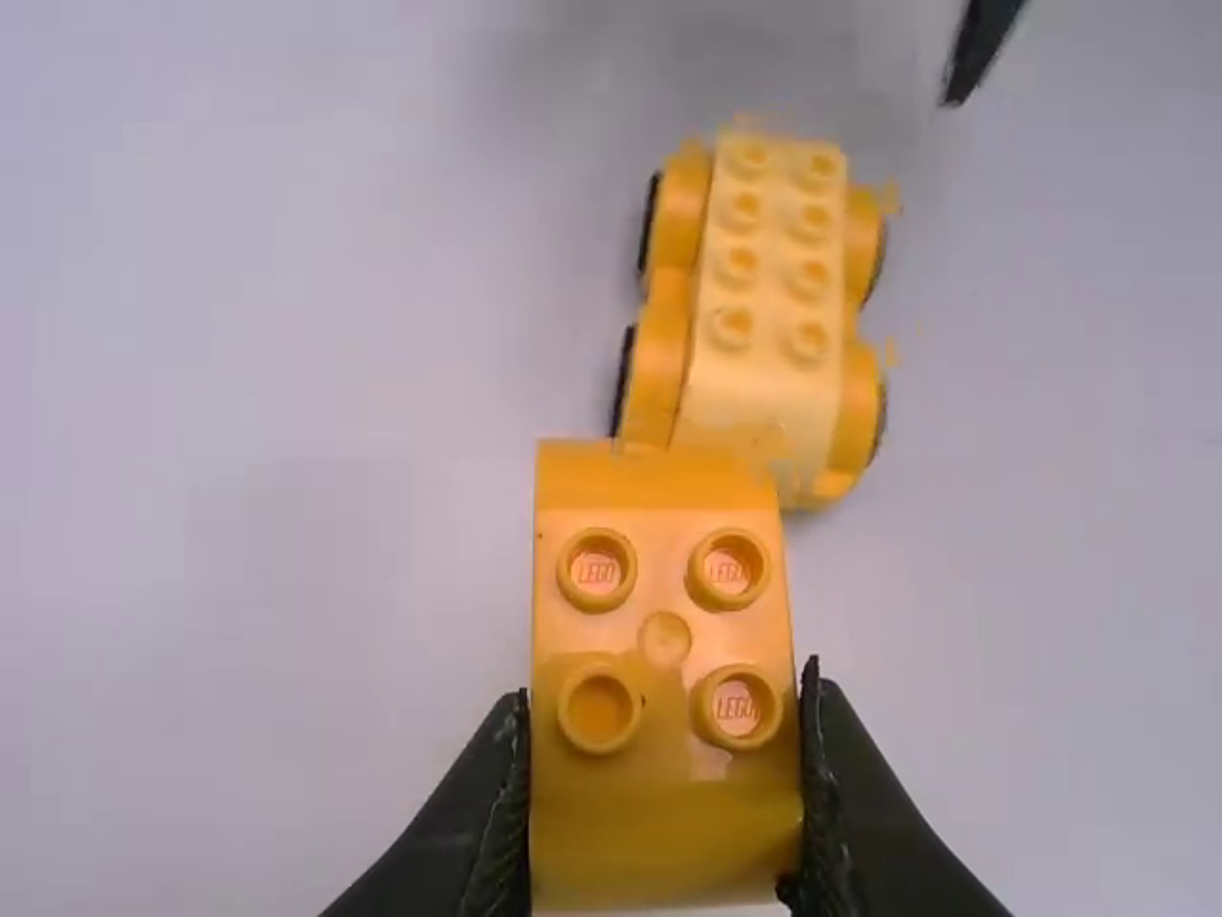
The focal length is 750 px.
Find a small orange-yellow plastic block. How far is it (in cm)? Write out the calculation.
Location: (663, 698)
Endpoints: (533, 675), (793, 675)
Apparent size = 793 - 533 = 260 px
True size ~ 3.2 cm
Depth = focal length * true size / apparent size = 750 * 3.2 / 260 = 9.2 cm
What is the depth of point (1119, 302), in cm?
21.9
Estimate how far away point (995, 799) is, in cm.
16.2
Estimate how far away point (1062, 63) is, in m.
0.26
